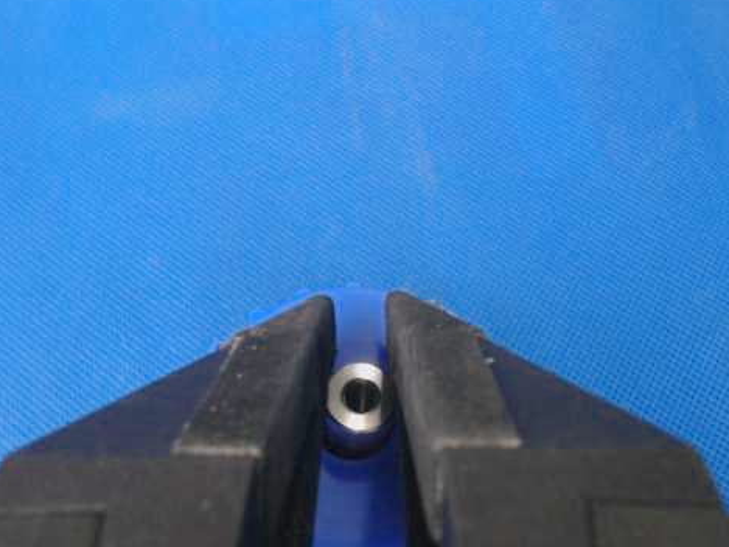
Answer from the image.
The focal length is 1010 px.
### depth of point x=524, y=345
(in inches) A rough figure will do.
8 inches

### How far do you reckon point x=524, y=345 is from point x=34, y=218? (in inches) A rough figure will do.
4 inches

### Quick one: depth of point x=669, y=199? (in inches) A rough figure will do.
9 inches

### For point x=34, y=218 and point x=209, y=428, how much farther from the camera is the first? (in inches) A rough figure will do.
5 inches

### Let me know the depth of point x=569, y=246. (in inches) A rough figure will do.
9 inches

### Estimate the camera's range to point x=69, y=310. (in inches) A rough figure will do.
8 inches

